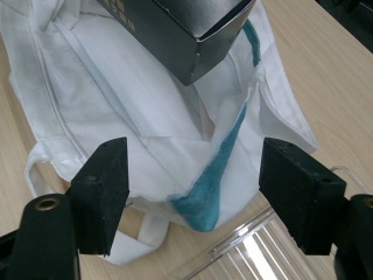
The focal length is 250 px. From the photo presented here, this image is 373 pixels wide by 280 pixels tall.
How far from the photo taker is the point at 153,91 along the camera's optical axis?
288 mm

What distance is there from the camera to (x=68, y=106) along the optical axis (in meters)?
0.246

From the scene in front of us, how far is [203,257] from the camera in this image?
0.225 meters

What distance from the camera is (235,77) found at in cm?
24.5

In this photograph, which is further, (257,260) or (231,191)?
(257,260)

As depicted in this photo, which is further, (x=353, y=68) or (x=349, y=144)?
(x=353, y=68)

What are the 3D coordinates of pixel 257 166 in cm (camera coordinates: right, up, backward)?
(5.8, -2.1, -21.0)

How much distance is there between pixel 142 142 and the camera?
8.99 inches

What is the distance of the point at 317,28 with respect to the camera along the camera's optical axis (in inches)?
15.53

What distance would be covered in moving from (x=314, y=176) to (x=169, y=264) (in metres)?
0.181

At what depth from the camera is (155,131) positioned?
26.6 cm

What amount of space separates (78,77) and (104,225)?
226 millimetres

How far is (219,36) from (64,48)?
0.207 meters

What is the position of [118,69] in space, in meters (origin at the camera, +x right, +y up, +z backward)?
(-0.080, 0.083, -0.293)

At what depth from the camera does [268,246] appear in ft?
0.784

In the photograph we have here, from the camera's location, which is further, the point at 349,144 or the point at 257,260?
the point at 349,144

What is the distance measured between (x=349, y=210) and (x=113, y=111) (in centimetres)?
22.2

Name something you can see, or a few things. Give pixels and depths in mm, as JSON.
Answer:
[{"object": "bag", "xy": [119, 105], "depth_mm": 262}]
